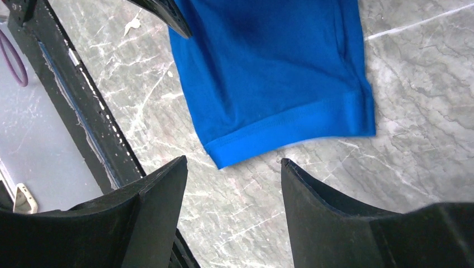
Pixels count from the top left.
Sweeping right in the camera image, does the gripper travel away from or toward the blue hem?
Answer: toward
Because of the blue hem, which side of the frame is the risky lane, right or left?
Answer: right
